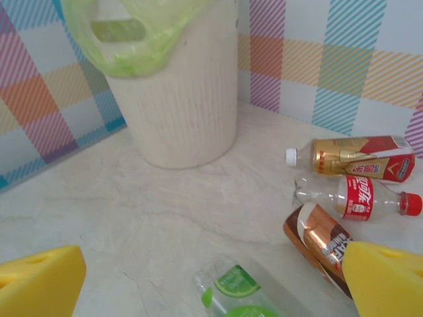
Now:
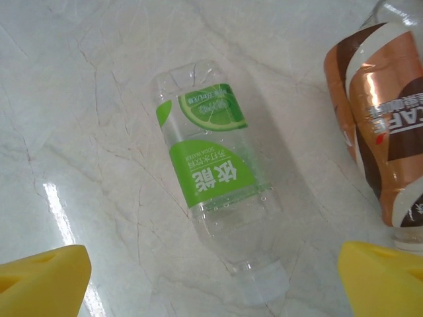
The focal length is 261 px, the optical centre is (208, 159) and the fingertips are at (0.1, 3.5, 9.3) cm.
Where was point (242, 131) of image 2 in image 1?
[259, 291]
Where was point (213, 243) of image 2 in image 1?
out of view
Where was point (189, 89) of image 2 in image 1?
[217, 276]
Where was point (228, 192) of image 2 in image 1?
out of view
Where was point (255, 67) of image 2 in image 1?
[244, 245]
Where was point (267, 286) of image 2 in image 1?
out of view
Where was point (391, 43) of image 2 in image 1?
[312, 213]
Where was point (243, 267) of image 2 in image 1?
out of view
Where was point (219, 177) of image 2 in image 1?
out of view
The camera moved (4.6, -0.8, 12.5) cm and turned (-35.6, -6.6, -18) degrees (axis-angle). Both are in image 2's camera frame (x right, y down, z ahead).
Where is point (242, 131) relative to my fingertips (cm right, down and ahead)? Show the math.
Same point in image 1: (259, 291)
Lens distortion: small
Without the rotation = (259, 291) rotated by (35.6, 6.6, 18) degrees = (268, 135)
Disparity in x = 268 − 242 = 26 px
Pixels from centre = 268 − 208 = 60 px
Depth = (focal length × move right − pixels from centre × move ahead) / disparity = (261 × 4.6 − 60 × 12.5) / 26 = (1200.6 − 750) / 26 = 450.6 / 26 = 17.3 cm
Right of the camera = (x − centre x) × depth / focal length = (242 − 208) × 17.3 / 261 = 2.3 cm
Down from the camera = (y − centre y) × depth / focal length = (131 − 159) × 17.3 / 261 = -1.9 cm
Offset = (right, down, depth) − fingertips = (2.3, -1.9, 17.3) − (0.1, 3.5, 9.3) = (2.2, -5.4, 8.0) cm
Between the fingers? no
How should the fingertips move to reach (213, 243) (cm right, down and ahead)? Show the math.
Same point in image 1: out of view, so can't triangulate
Depth ≈ 15.0 cm
Right of the camera = (x − centre x) × depth / focal length = (213 − 208) × 15.0 / 261 = 0.3 cm
Down from the camera = (y − centre y) × depth / focal length = (243 − 159) × 15.0 / 261 = 4.8 cm
Offset = (right, down, depth) − fingertips = (0.3, 4.8, 15.0) − (0.1, 3.5, 9.3) = (0.2, 1.3, 5.7) cm
Between the fingers? no
